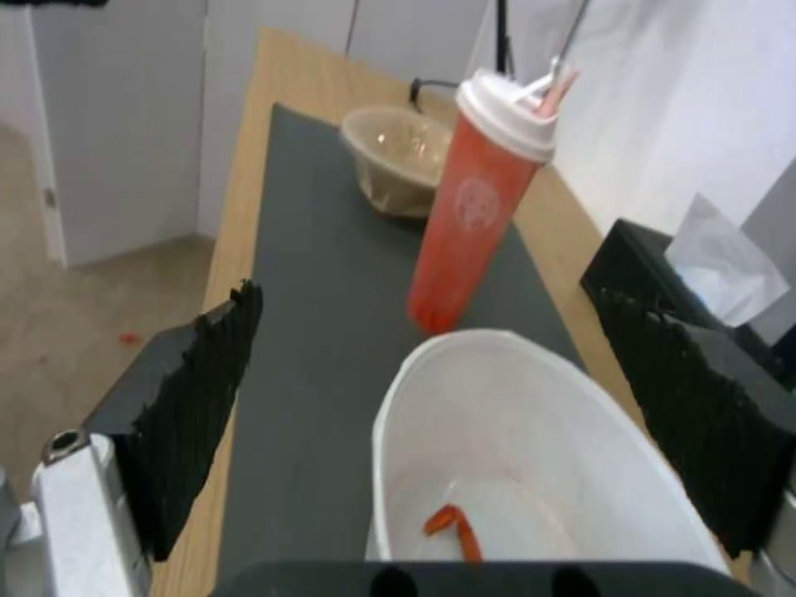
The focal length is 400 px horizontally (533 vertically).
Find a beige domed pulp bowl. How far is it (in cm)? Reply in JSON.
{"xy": [396, 143], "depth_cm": 58.1}
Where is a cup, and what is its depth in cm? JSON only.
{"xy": [502, 142], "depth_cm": 31.9}
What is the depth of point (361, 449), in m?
0.34
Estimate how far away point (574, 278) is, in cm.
65.4
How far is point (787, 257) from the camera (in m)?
0.62
